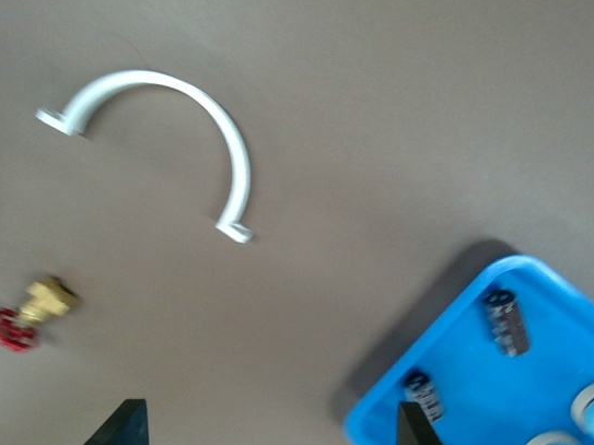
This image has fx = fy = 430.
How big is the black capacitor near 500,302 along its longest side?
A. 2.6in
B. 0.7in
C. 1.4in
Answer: A
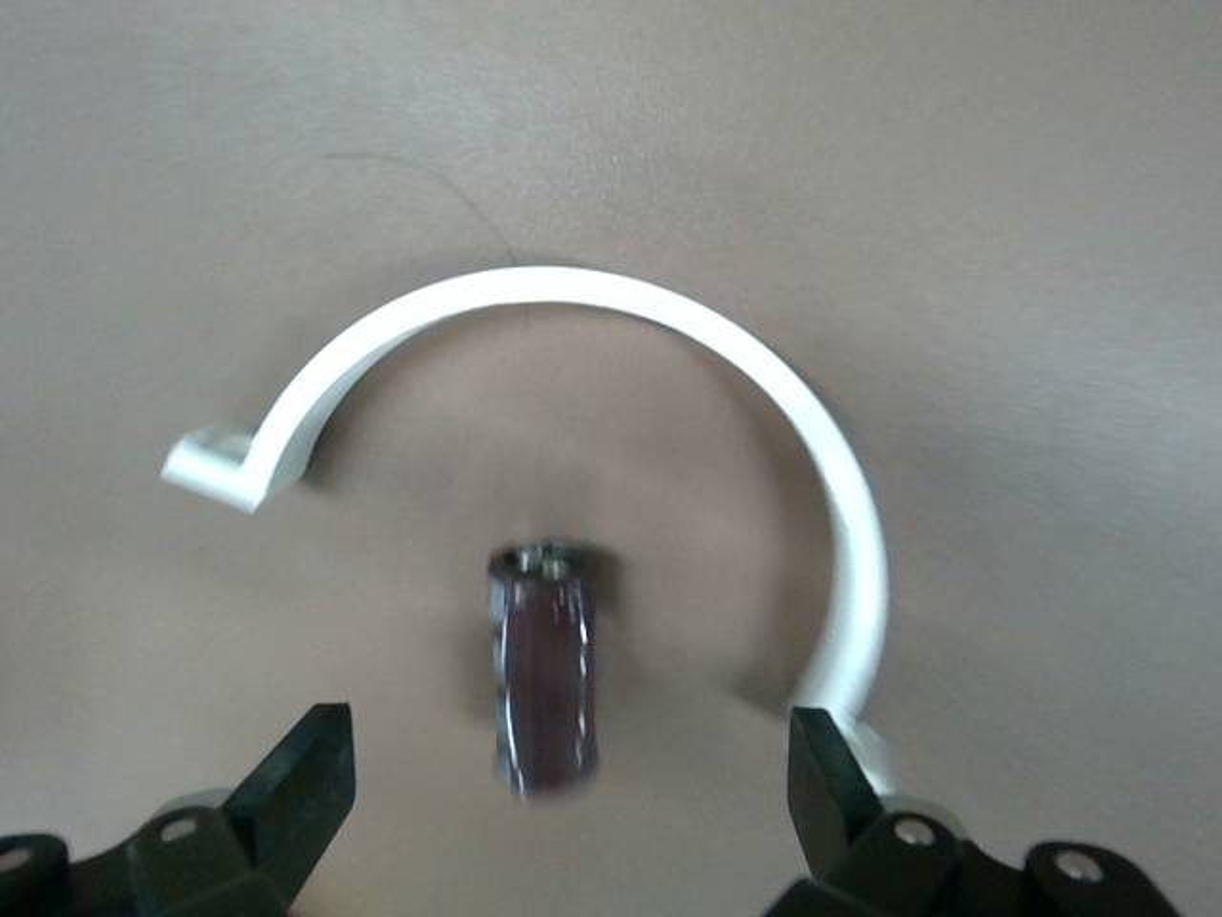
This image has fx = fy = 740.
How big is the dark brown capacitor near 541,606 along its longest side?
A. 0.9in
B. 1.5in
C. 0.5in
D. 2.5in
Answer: D
